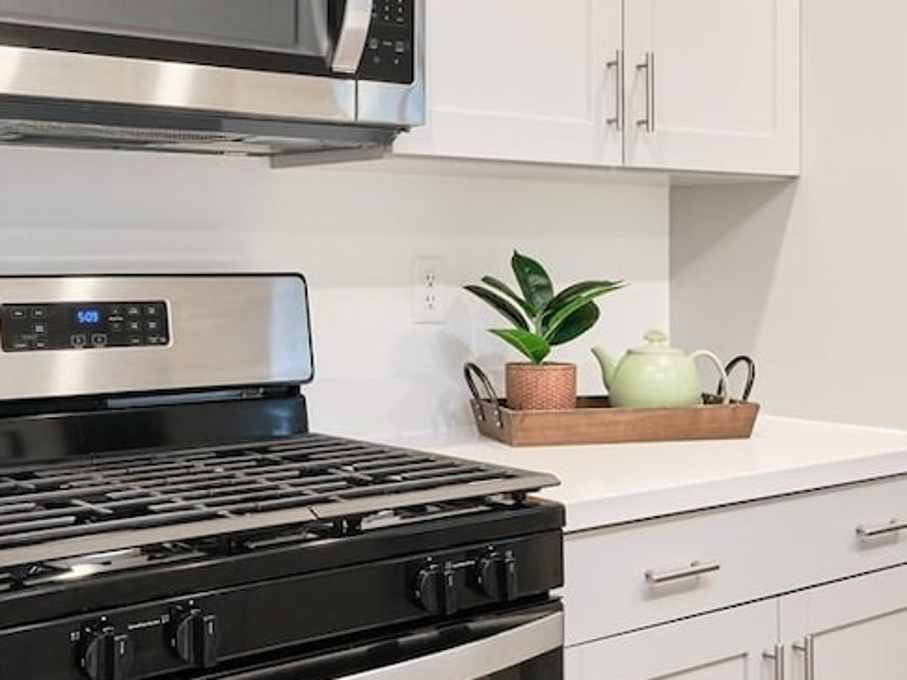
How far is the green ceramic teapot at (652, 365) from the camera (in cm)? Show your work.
Opposite edges: (603, 384), (722, 363)
Actual size ≈ 21.1 cm
Apparent size = sqrt((722 - 603)^2 + (384 - 363)^2) = 121 px
Focal length ≈ 1370 px
Depth = focal length * actual size / apparent size = 1370 * 21.1 / 121 = 238.9 cm
